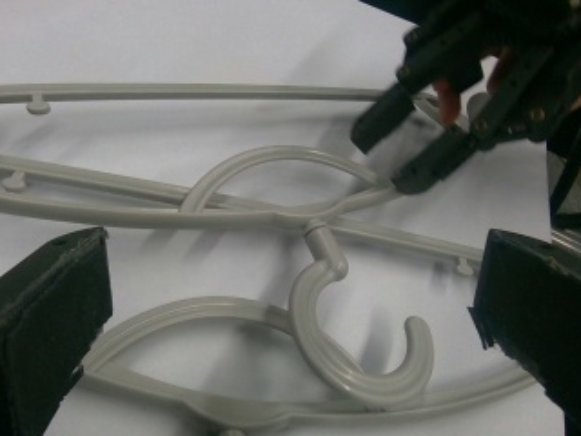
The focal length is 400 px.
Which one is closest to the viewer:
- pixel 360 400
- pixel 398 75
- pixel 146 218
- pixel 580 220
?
pixel 360 400

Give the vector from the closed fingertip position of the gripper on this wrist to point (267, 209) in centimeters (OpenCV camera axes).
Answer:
(-1.3, -1.2, 10.1)

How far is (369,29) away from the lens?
1.357ft

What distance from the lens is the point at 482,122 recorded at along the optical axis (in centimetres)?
19.9

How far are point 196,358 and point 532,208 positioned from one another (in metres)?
0.254

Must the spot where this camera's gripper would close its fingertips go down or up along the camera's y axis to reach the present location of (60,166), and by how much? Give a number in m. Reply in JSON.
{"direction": "up", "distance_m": 0.035}

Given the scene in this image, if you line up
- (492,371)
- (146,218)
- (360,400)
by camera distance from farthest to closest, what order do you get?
1. (492,371)
2. (146,218)
3. (360,400)

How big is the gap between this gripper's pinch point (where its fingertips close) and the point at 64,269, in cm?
6.1

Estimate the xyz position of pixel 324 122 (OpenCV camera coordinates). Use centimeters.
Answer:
(2.4, -7.1, 29.6)

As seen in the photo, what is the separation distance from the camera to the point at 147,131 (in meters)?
0.240

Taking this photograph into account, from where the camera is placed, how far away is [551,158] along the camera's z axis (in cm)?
164.1

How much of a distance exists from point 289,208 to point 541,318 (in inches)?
5.92

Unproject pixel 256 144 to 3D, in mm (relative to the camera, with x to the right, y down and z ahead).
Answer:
(-23, -49, 261)

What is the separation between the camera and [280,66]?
32.9 cm

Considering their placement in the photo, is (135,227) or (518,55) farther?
(518,55)

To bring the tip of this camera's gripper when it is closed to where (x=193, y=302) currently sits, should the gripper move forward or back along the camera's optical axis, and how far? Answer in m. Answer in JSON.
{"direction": "forward", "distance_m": 0.065}

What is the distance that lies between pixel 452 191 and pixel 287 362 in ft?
0.572

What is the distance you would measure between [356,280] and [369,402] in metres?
0.068

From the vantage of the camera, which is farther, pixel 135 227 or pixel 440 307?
pixel 440 307

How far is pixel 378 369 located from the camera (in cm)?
18.8

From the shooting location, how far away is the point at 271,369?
0.173 m

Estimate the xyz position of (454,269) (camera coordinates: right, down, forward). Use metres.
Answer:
(0.095, 0.030, 0.238)

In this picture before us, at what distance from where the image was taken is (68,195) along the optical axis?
197mm

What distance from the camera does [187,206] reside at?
0.197m

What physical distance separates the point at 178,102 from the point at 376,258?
0.544 ft

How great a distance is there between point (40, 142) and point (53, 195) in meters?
0.041

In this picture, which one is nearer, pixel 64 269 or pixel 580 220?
pixel 64 269
